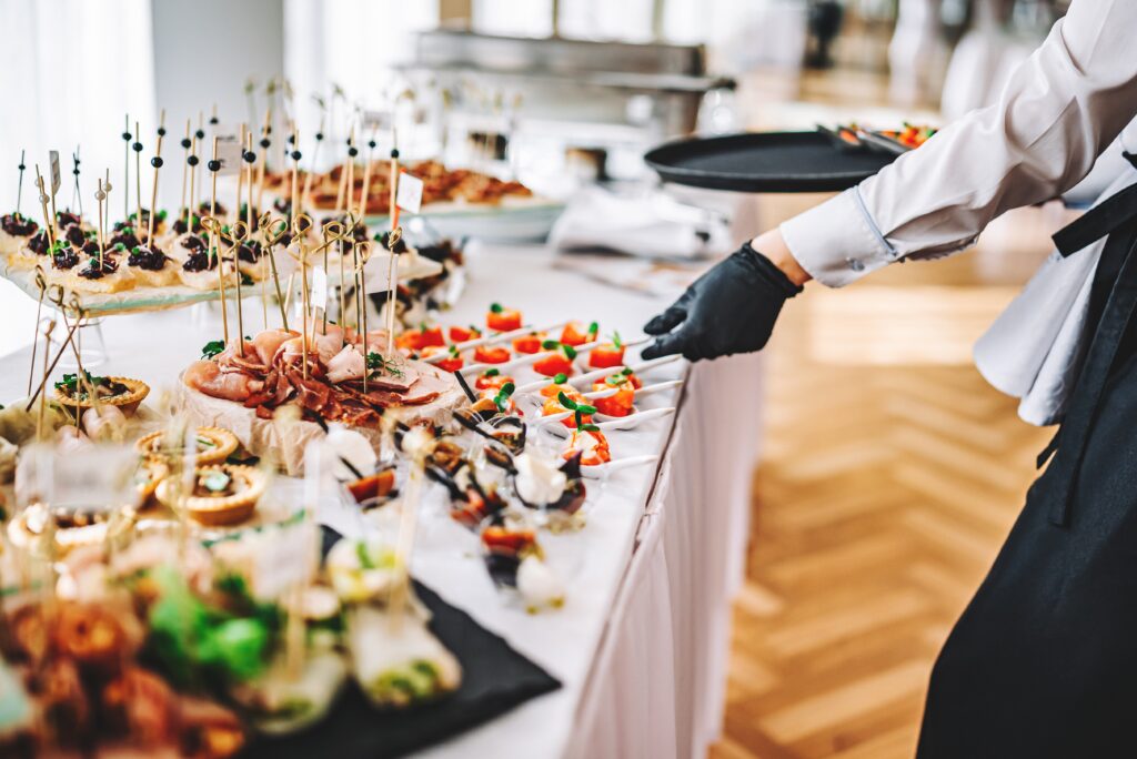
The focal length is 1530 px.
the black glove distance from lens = 1.6 m
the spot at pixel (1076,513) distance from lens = 1.5 m
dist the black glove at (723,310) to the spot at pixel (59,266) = 0.7 m
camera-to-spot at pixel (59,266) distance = 1.6 m
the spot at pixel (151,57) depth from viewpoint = 2.3 m
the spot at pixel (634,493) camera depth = 1.4 m
